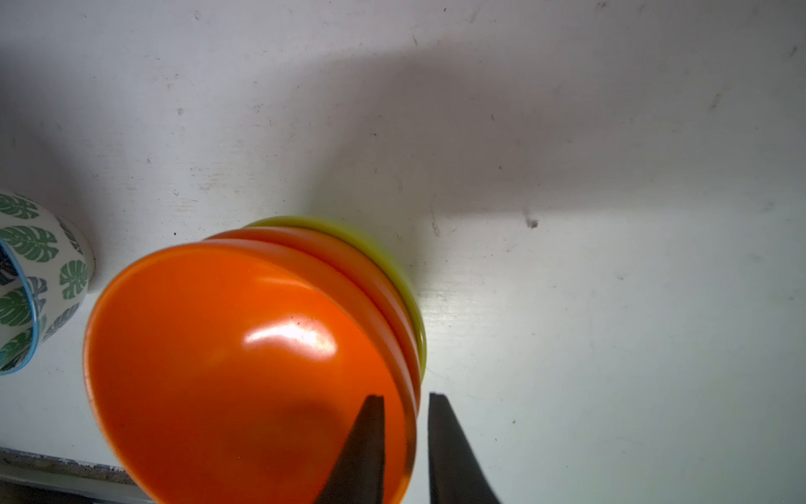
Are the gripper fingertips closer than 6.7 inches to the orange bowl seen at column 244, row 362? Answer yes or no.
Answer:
Yes
